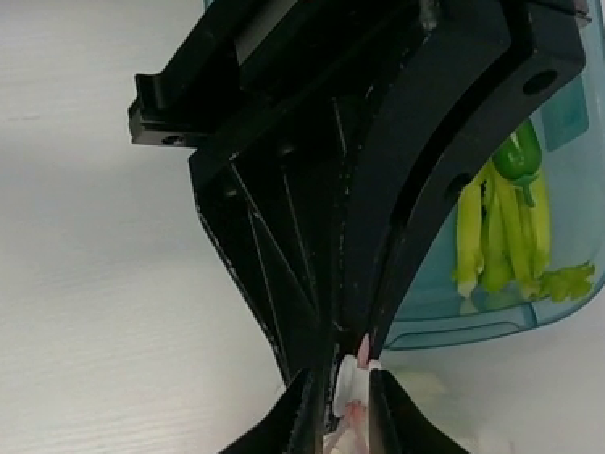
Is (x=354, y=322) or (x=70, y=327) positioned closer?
(x=354, y=322)

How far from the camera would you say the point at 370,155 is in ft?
0.45

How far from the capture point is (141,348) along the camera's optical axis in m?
0.43

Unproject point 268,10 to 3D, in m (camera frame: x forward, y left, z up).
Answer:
(0.136, 0.007, 0.044)

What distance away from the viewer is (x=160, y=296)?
0.43 meters

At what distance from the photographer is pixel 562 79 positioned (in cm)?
14.1

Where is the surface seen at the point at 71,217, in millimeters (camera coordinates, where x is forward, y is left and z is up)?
(439, 154, 5)

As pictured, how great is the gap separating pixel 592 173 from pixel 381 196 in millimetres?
308

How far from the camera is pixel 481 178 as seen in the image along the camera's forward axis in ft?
1.47

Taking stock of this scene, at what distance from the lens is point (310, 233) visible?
16.7 centimetres

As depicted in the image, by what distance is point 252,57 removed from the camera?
0.14 m

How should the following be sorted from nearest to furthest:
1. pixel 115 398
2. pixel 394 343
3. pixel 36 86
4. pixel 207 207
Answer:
pixel 207 207 < pixel 394 343 < pixel 115 398 < pixel 36 86

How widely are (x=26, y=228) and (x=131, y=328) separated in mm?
96

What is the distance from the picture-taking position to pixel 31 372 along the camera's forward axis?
418 mm

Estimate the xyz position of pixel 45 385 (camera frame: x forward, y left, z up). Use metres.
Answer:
(0.417, 0.168, -0.104)

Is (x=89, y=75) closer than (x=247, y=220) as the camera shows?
No

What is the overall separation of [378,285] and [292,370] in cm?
3.8

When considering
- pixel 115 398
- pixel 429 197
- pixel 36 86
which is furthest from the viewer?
pixel 36 86

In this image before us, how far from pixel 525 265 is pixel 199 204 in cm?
29.1

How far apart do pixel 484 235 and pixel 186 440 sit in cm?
25.0

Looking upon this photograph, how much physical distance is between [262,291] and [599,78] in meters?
0.32

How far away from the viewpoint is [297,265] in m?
0.17

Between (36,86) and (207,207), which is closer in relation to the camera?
(207,207)
